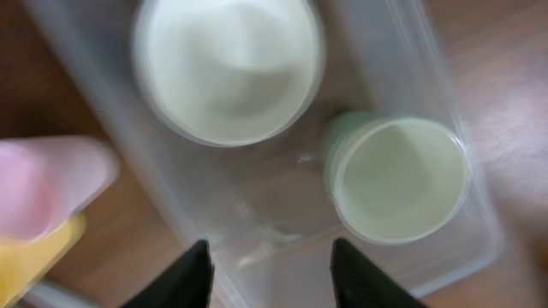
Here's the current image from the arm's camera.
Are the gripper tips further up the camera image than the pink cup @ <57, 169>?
No.

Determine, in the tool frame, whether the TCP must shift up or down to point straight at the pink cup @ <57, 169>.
Shift down.

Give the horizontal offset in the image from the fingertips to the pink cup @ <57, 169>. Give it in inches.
Looks like 6.2 in to the left.

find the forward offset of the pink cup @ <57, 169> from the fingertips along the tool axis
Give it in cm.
About 10.4 cm, forward only.

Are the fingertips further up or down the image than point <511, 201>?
The fingertips are further down in the image.

